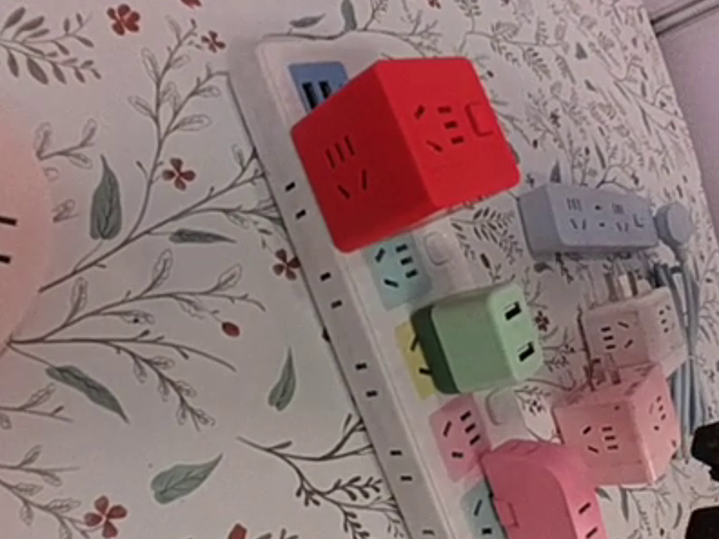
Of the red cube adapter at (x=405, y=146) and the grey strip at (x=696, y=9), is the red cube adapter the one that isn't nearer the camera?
no

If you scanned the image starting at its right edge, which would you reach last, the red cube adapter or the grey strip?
the red cube adapter

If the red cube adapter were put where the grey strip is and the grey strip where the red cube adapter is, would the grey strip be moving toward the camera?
yes

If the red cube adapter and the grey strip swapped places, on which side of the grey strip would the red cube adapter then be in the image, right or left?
right

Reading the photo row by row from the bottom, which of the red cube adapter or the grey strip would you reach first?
the red cube adapter

